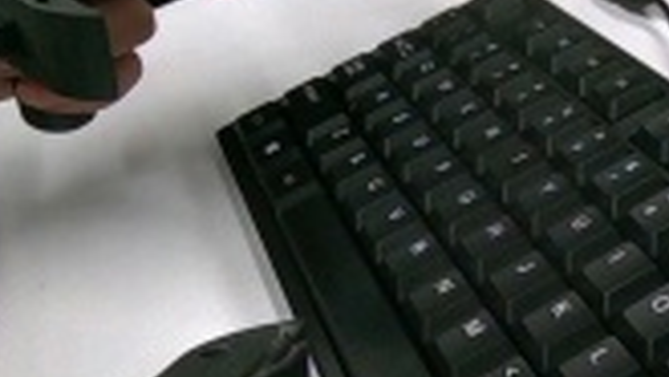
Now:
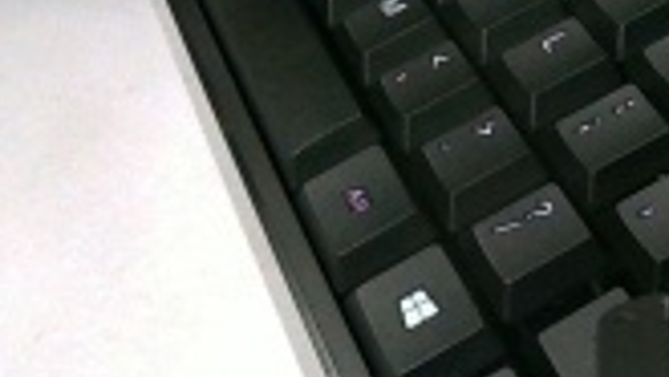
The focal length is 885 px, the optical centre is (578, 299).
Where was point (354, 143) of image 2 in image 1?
out of view
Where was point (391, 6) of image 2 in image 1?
[473, 327]
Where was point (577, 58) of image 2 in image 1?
[618, 368]
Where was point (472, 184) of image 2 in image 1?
out of view
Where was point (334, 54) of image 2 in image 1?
[429, 365]
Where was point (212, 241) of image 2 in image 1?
out of view
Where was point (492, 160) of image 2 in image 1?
out of view
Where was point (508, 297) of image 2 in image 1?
out of view
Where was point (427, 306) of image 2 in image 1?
out of view
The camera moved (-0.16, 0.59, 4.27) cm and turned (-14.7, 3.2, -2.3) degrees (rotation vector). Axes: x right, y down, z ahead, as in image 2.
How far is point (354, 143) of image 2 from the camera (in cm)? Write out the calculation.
Same point in image 1: out of view, so can't triangulate
Depth ~ 14.8 cm
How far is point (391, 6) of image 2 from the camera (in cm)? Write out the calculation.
Same point in image 1: (473, 327)
Lens distortion: small
Corrected for the turn = (473, 327) rotated by (14.7, -3.2, 2.3) degrees = (422, 90)
Shift in y = 90 - 6 = 84 px
Pixels from centre = 90 - 299 = -209 px
Depth = (focal length * move down - pixels from centre * move ahead) / shift = (885 * 0.59 - (-209) * 4.27) / 84 = (522.15 - (-892.43)) / 84 = 1414.58 / 84 = 16.8 cm
